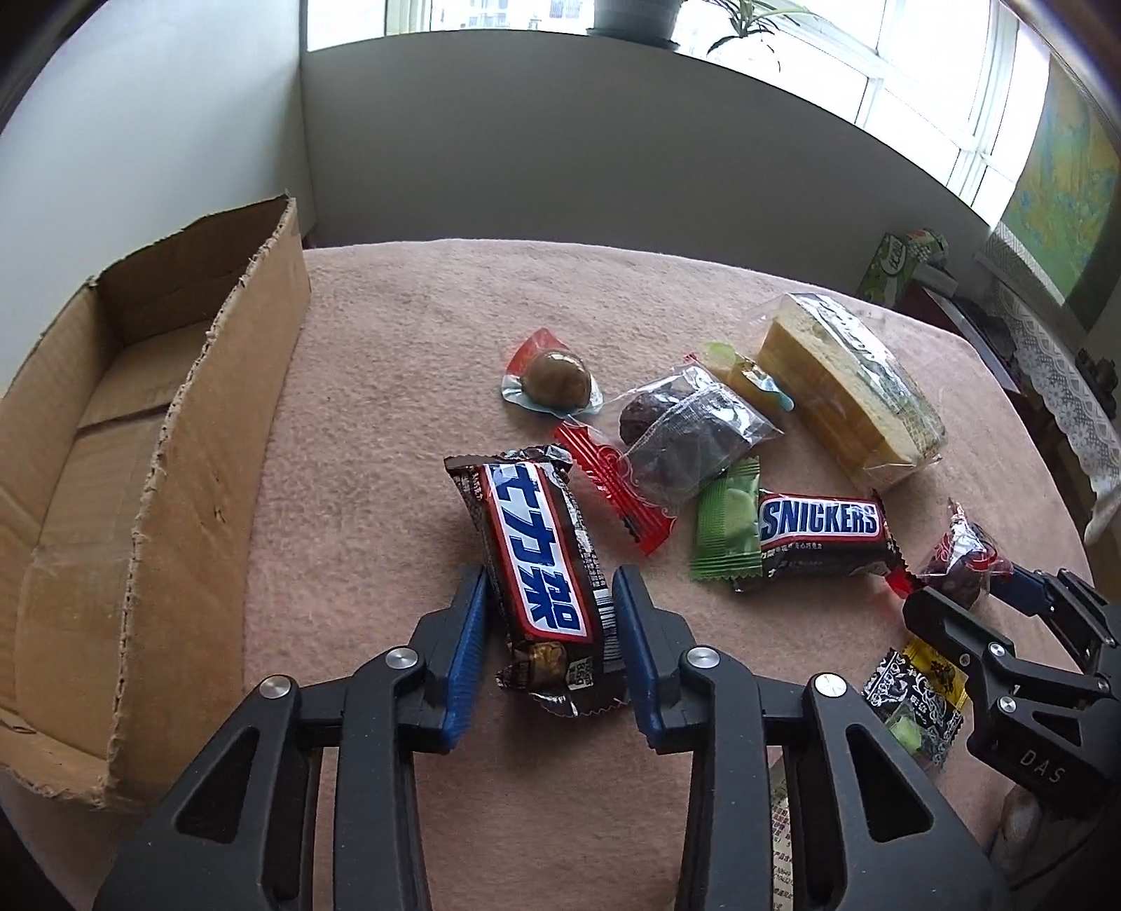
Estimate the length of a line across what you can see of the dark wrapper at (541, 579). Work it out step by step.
Actual size ~ 2.8 cm
Opposite edges: (496, 591), (599, 566)
Size in the image = sqrt((599 - 496)**2 + (591 - 566)**2) = 106 px
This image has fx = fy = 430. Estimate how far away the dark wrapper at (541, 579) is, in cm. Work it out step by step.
Distance from the camera = focal length * actual size / size in the image = 430 * 2.8 / 106 = 11.4 cm
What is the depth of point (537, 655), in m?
0.093
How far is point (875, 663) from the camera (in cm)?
11.3
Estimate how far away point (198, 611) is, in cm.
7.4
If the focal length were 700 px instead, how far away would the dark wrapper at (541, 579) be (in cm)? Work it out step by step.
Distance from the camera = focal length * actual size / size in the image = 700 * 2.8 / 106 = 18.5 cm
